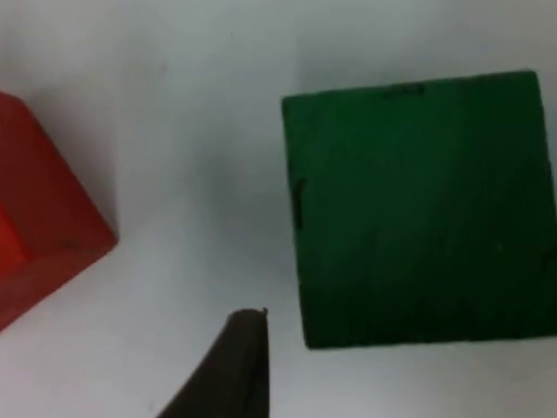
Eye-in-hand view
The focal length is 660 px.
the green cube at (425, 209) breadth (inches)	2
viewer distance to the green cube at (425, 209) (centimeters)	12
